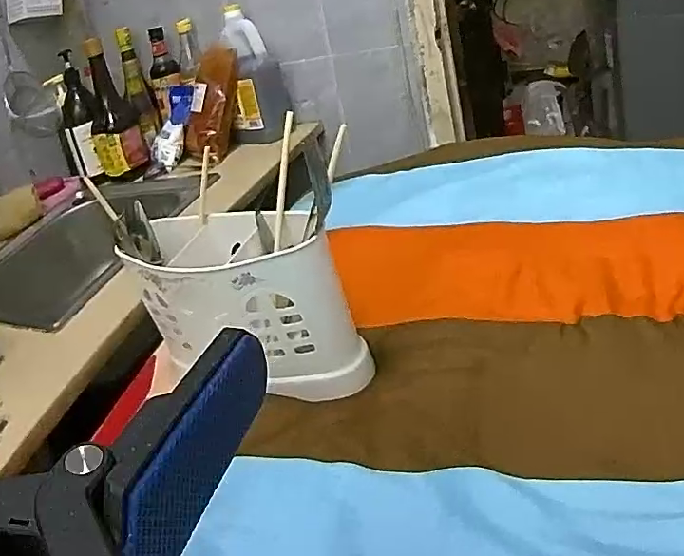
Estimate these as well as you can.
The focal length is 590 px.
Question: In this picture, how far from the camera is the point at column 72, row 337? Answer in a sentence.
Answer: That's 60.0 cm.

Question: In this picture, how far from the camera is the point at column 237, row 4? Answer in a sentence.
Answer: That's 100.9 cm.

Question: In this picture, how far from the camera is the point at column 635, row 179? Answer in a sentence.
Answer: That's 57.3 cm.

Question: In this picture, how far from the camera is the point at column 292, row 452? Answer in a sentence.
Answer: That's 38.7 cm.

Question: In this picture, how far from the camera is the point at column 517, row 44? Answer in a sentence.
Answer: That's 189.6 cm.

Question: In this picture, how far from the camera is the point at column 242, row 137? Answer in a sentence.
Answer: That's 104.7 cm.

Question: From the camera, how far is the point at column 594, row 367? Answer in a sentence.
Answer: The point at column 594, row 367 sits about 37.2 cm away.

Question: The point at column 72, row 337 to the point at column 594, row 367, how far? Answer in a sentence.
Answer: That's roughly 52.3 cm.

